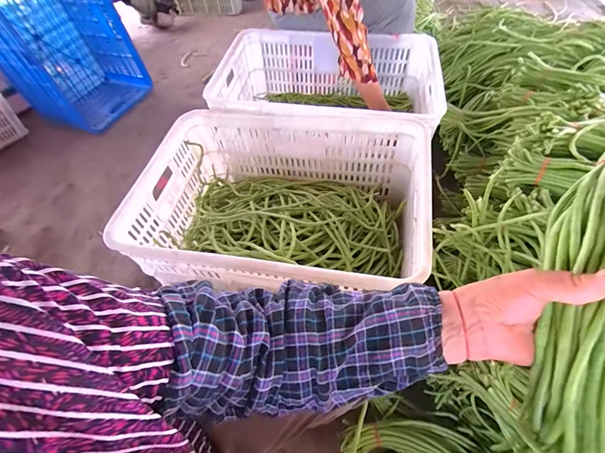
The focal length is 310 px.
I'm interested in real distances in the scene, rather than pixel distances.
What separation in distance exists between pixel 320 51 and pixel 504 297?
102.0 centimetres

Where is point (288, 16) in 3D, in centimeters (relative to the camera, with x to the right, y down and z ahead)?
(-4.5, -66.8, 99.0)

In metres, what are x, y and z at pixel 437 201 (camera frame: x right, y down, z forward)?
(0.367, -0.067, 0.848)

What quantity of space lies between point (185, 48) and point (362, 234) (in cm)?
170.6

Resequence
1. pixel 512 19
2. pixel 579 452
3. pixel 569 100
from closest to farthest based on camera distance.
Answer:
pixel 579 452
pixel 569 100
pixel 512 19

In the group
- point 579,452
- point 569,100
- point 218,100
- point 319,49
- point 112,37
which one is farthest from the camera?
point 112,37

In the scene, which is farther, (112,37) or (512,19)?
(112,37)

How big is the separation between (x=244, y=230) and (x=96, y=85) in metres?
1.296

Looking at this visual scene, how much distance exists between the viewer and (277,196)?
826 millimetres

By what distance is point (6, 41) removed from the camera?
1061 millimetres

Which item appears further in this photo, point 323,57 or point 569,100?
point 323,57

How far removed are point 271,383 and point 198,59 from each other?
1.696 meters

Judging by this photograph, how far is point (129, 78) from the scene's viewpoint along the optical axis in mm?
1449

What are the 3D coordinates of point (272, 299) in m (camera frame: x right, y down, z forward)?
(-0.029, 0.069, 0.293)

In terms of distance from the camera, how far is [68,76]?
4.691 feet

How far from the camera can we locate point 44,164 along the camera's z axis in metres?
1.361

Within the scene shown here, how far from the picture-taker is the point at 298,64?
3.555 feet

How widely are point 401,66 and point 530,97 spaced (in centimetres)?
42.8

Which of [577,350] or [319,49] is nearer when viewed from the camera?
[577,350]

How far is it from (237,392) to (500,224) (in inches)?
19.30

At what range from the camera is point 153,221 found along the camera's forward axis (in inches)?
28.57

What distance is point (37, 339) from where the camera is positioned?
0.143m

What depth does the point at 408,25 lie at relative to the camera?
95.6 cm
